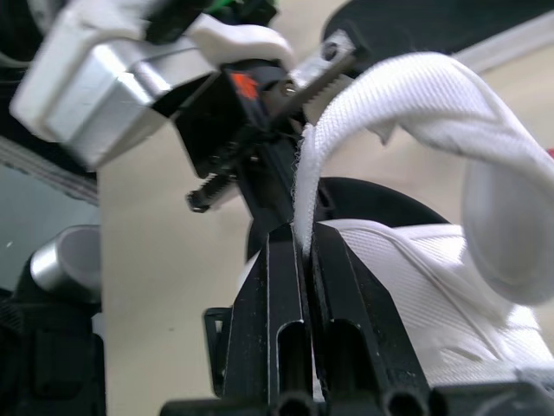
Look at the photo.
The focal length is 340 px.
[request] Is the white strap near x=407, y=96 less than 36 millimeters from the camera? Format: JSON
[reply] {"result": false}
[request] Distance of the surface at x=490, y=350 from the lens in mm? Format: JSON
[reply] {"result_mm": 94}
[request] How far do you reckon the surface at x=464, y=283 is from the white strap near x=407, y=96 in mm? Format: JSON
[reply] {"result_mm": 63}
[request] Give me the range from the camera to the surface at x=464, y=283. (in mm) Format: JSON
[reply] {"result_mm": 98}
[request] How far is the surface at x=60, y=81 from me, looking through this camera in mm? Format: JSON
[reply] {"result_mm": 84}
